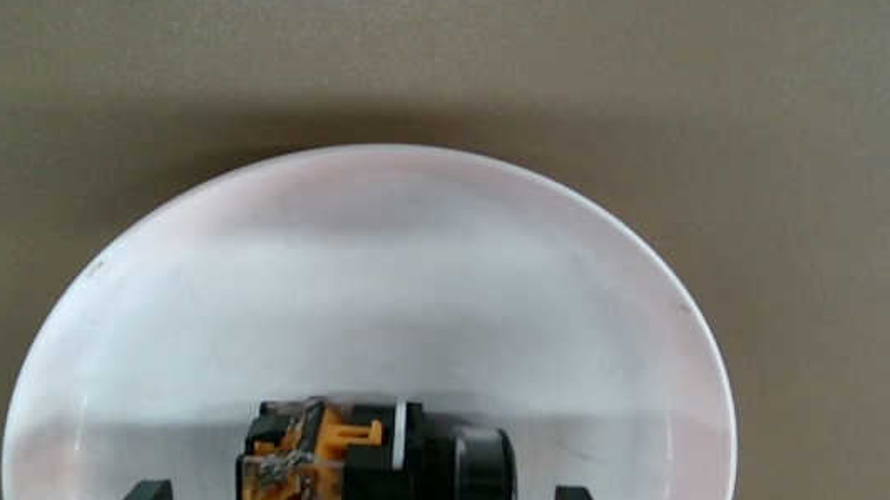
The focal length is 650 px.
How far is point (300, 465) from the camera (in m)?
0.149
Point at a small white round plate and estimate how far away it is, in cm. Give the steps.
Position in the image: (447, 280)
Edge pixels: (12, 404), (731, 404)
Apparent size = 731 - 12 = 719 px
Real size ≈ 17.5 cm
Depth = focal length · real size / apparent size = 650 · 17.5 / 719 = 15.8 cm
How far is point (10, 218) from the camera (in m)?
0.155
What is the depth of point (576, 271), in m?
0.162
